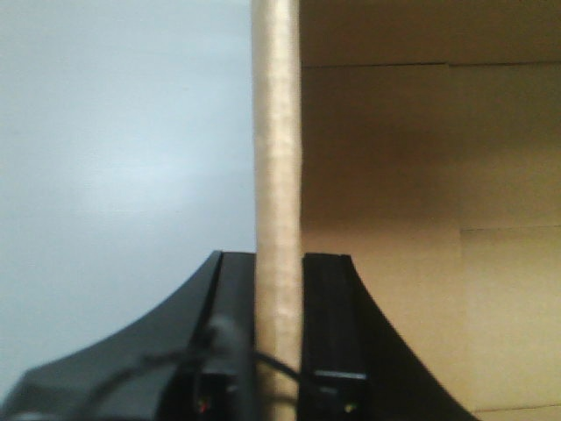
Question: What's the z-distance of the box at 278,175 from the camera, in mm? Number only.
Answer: 87

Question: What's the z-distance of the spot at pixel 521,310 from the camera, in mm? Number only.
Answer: 317

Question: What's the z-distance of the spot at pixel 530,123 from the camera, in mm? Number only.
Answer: 347

